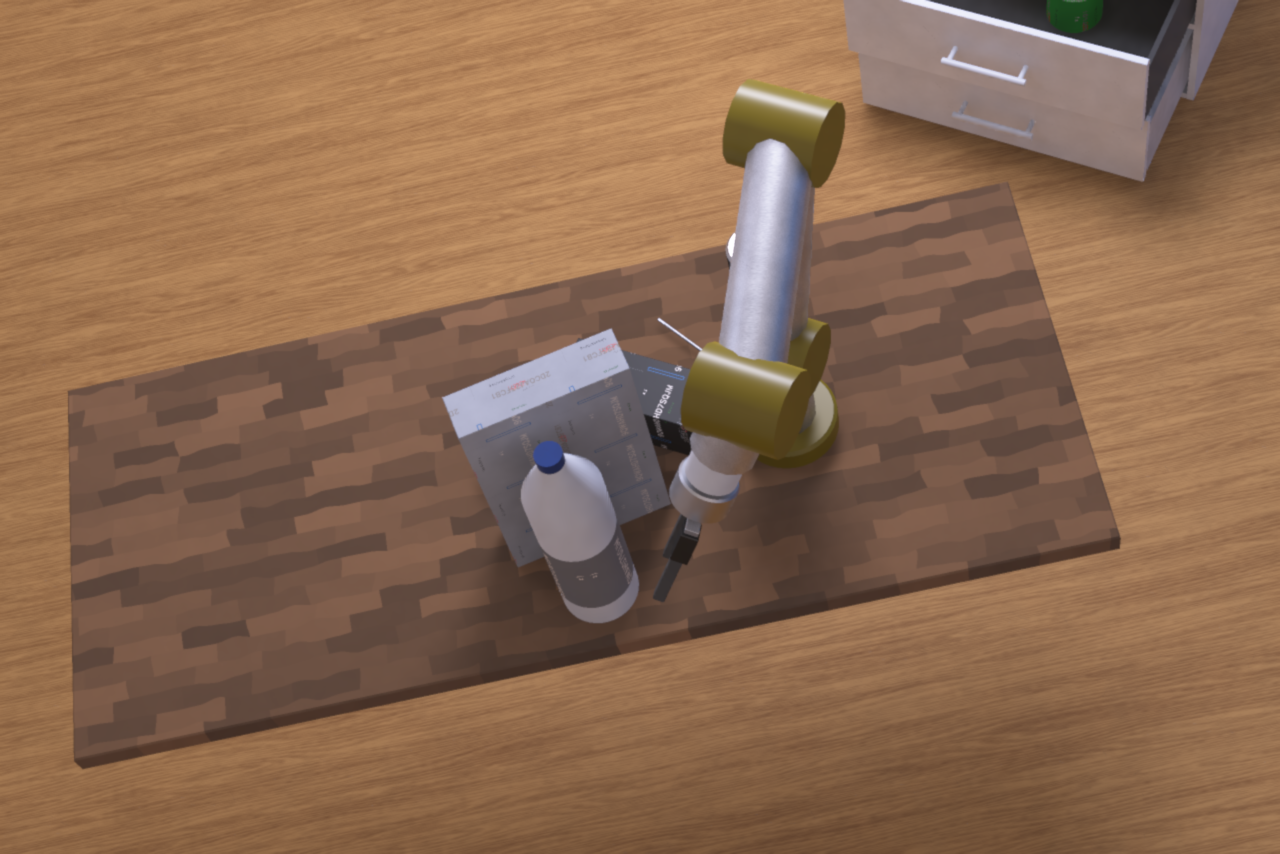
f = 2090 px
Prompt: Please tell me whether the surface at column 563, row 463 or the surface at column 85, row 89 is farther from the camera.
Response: The farther one is the surface at column 85, row 89.

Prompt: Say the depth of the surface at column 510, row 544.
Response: Its depth is about 2.35 m.

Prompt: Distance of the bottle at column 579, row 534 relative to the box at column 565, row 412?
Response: About 0.13 m.

